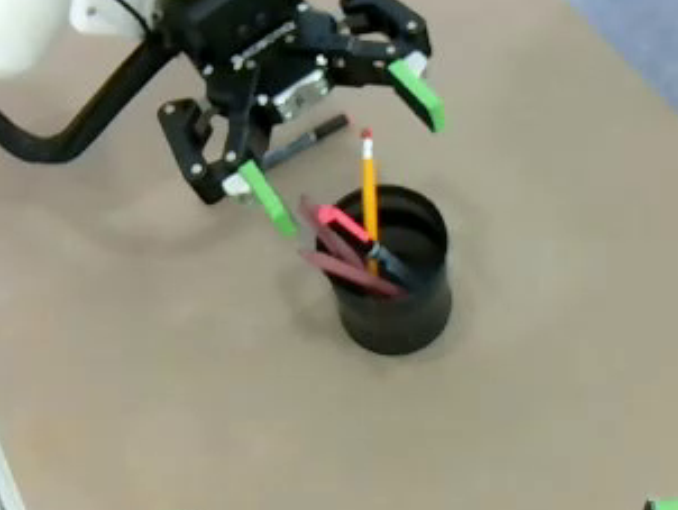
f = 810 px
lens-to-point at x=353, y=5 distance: 0.447 m
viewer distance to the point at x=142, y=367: 0.599 m
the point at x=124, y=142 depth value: 0.697 m
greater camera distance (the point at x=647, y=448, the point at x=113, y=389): the point at x=113, y=389
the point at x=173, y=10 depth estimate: 0.435 m
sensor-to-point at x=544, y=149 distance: 0.632 m
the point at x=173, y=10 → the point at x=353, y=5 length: 0.100 m
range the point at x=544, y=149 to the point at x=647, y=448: 0.249 m
